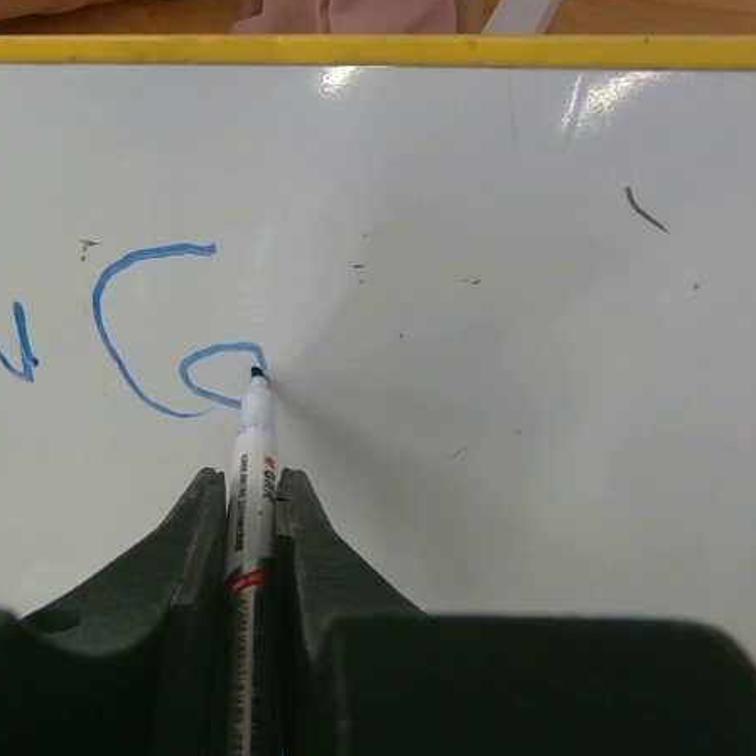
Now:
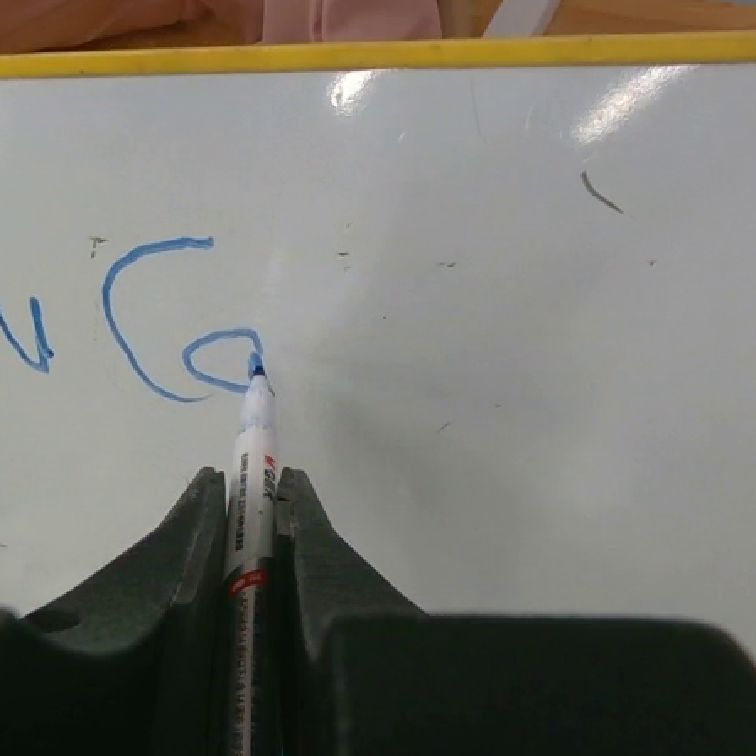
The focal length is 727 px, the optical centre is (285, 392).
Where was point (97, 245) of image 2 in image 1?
[87, 248]
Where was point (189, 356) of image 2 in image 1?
[187, 370]
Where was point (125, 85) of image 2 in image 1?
[121, 74]
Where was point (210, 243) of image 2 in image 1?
[212, 250]
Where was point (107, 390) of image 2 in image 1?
[96, 402]
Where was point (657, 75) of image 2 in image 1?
[715, 81]
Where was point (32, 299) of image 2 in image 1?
[16, 303]
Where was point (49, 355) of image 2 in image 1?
[34, 363]
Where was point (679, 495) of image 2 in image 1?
[707, 529]
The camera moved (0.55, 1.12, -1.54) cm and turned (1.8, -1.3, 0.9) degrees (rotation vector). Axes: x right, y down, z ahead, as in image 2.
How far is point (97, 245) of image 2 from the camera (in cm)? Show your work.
In image 1: (87, 248)
Lens distortion: small
With the camera's turn undone = (87, 248) rotated by (-1.8, 1.3, -0.9) degrees = (104, 275)
Parallax in y = 275 − 245 = 30 px
Pixels from centre = 275 − 392 = -117 px
Depth = (focal length × move down − pixels from centre × move ahead) ÷ parallax = (727 × 1.12 − (-117) × (-1.54)) ÷ 30 = (814.24 − 180.18) ÷ 30 = 634.06 ÷ 30 = 21.1 cm
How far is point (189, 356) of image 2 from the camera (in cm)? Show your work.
In image 1: (187, 370)
Lens distortion: small
With the camera's turn undone = (187, 370) rotated by (-1.8, 1.3, -0.9) degrees = (204, 394)
Parallax in y = 394 − 356 = 38 px
Pixels from centre = 394 − 392 = 2 px
Depth = (focal length × move down − pixels from centre × move ahead) ÷ parallax = (727 × 1.12 − 2 × (-1.54)) ÷ 38 = (814.24 − (-3.08)) ÷ 38 = 817.32 ÷ 38 = 21.5 cm
